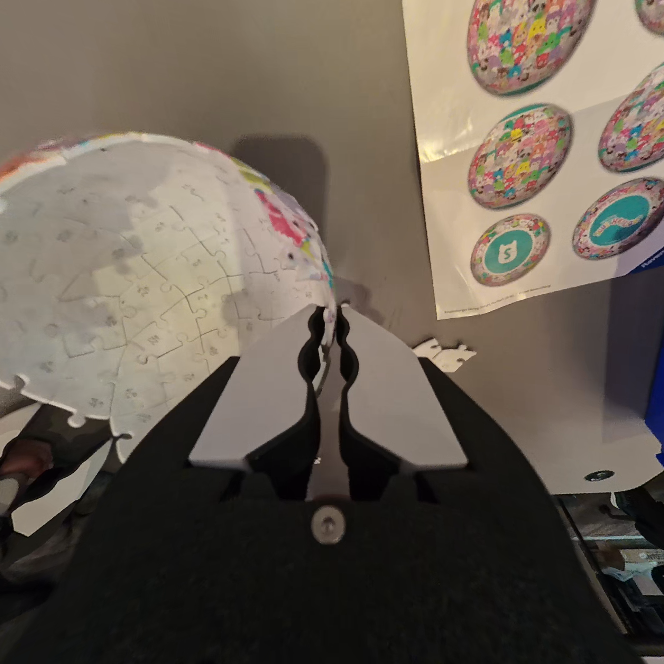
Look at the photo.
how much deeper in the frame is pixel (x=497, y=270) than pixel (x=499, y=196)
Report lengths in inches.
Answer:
by 1.1 inches
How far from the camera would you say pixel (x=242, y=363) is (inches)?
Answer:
Roughly 3.6 inches.
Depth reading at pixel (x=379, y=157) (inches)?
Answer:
5.5 inches.
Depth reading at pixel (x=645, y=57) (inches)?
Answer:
I'd estimate 4.5 inches.
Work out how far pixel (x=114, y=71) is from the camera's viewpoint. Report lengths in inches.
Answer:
About 4.6 inches.
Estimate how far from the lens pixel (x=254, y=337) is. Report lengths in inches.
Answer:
It's roughly 6.6 inches from the lens.
